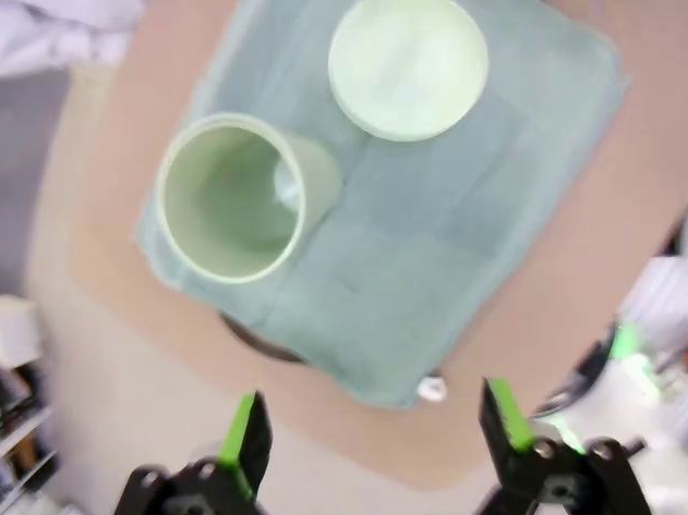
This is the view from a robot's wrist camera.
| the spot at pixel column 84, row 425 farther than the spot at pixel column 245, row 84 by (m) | 1.5 |
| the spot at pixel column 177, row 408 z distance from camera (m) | 1.6 |
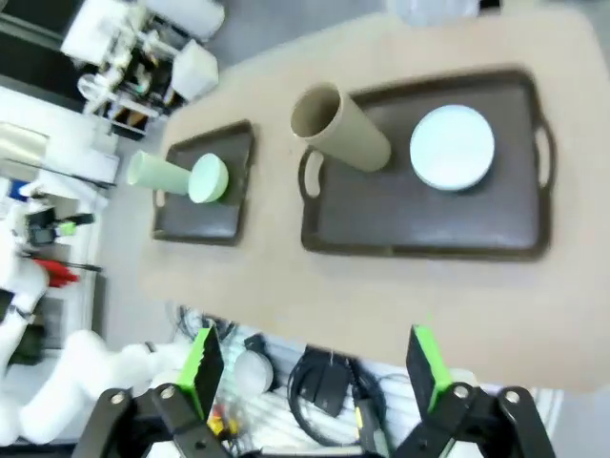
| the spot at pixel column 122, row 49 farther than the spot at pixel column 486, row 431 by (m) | 2.4 |
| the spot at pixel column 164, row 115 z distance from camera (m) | 2.9 |
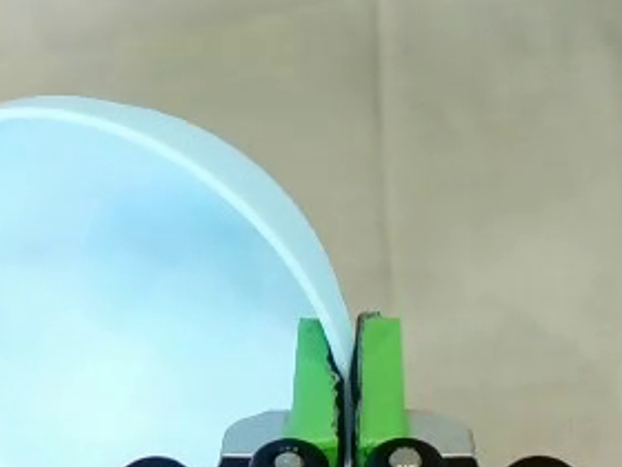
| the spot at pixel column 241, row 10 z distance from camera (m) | 0.2 |
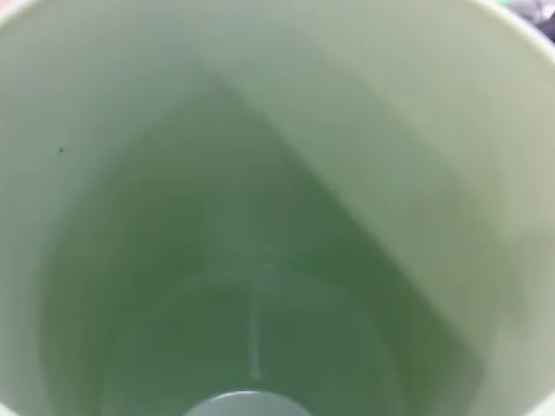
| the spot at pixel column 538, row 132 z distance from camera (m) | 0.1 |
